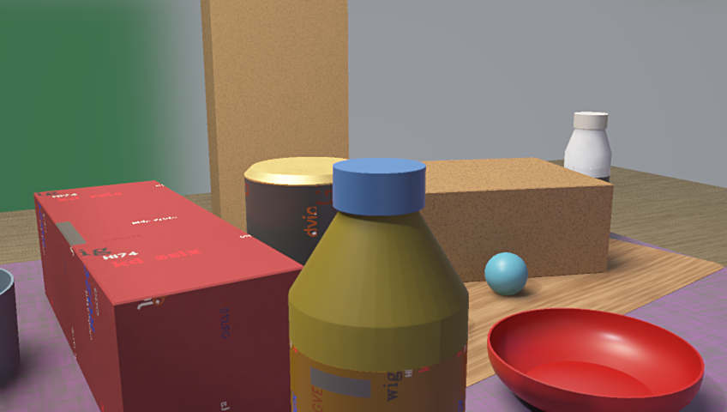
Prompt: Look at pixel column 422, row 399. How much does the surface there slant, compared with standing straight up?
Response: 0 deg.

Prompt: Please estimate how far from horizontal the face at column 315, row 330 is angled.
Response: 90 deg.

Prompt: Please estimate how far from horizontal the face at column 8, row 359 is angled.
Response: 87 deg.

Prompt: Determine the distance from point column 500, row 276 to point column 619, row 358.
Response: 117 millimeters.

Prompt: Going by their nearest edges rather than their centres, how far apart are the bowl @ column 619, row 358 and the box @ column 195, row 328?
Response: 93 millimeters.

